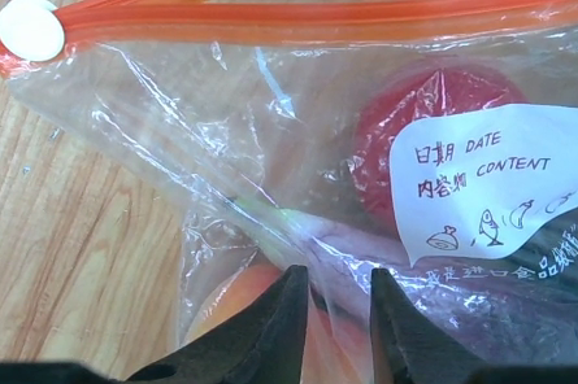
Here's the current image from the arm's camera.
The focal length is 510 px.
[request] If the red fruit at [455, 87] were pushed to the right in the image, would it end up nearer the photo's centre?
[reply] No.
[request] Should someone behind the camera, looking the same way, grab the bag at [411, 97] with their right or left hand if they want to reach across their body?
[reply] Left.
